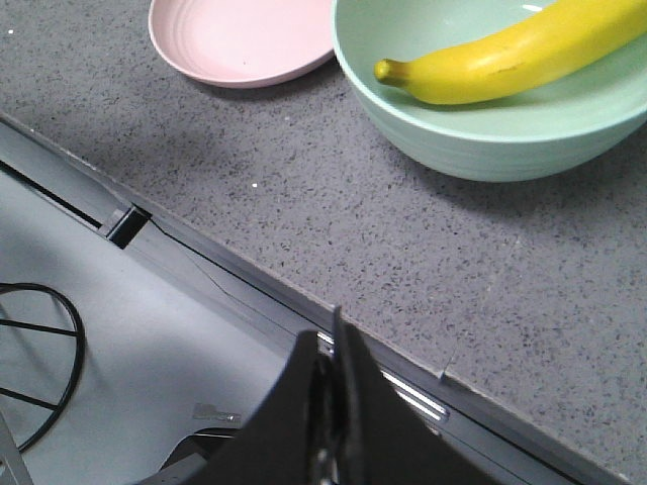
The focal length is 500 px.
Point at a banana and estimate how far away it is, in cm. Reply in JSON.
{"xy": [504, 63], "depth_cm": 30.5}
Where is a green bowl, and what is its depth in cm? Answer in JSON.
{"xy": [485, 141], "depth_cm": 22.9}
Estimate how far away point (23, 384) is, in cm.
128.3
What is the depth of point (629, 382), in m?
0.259
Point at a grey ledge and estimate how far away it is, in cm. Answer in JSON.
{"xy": [152, 333], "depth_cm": 127.5}
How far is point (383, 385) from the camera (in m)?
0.086
